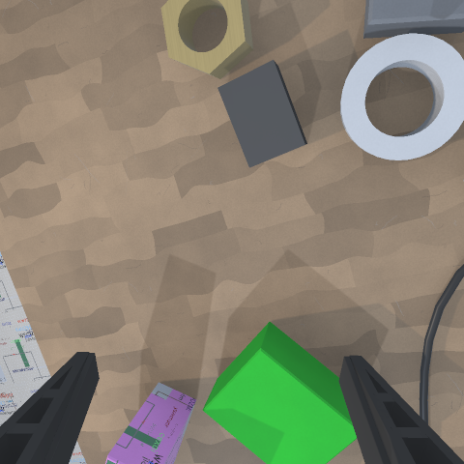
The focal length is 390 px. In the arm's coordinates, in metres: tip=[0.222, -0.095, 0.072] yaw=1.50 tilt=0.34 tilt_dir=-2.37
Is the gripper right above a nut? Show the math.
Nut: pixel (183, 28)
Going straight down, the gripper lands at: (272, 258)
Gap right in the image ≈ -0.047 m
Gap up in the image ≈ 0.118 m
Image right, in the arm's axes = (cos(yaw), sin(yaw)) = (cos(1.50), sin(1.50)) = (0.071, 0.997)
Image up, in the arm's axes = (-sin(yaw), cos(yaw)) = (-0.997, 0.071)
Move = gap right × image right + gap up × image up = -0.047 × (0.071, 0.997) + 0.118 × (-0.997, 0.071) = (-0.121, -0.038) m
Target = tip + move = (0.222, -0.095) + (-0.121, -0.038) = (0.101, -0.133) m
Length of the move = √((-0.121)² + (-0.038)²) = 0.127 m
Lined up (within 0.02 m)? 0.127 ≥ 0.02, so no
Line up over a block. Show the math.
Block: pixel (281, 402)
Going straight down, the gripper lands at: (272, 258)
Gap right in the image ≈ 0.013 m
Gap up in the image ≈ -0.068 m
Image right, in the arm's axes = (cos(yaw), sin(yaw)) = (cos(1.50), sin(1.50)) = (0.071, 0.997)
Image up, in the arm's axes = (-sin(yaw), cos(yaw)) = (-0.997, 0.071)
Move = gap right × image right + gap up × image up = 0.013 × (0.071, 0.997) + (-0.068) × (-0.997, 0.071) = (0.069, 0.008) m
Target = tip + move = (0.222, -0.095) + (0.069, 0.008) = (0.291, -0.087) m
Length of the move = √(0.069² + 0.008²) = 0.069 m
Lined up already (within 0.02 m)? 0.069 ≥ 0.02, so no
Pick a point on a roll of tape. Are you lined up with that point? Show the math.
Roll of tape: pixel (441, 79)
Going straight down, the gripper lands at: (272, 258)
Gap right in the image ≈ 0.071 m
Gap up in the image ≈ 0.092 m
Image right, in the arm's axes = (cos(yaw), sin(yaw)) = (cos(1.50), sin(1.50)) = (0.071, 0.997)
Image up, in the arm's axes = (-sin(yaw), cos(yaw)) = (-0.997, 0.071)
Move = gap right × image right + gap up × image up = 0.071 × (0.071, 0.997) + 0.092 × (-0.997, 0.071) = (-0.087, 0.077) m
Target = tip + move = (0.222, -0.095) + (-0.087, 0.077) = (0.135, -0.018) m
Length of the move = √((-0.087)² + 0.077²) = 0.116 m
Lined up (within 0.02 m)? 0.116 ≥ 0.02, so no
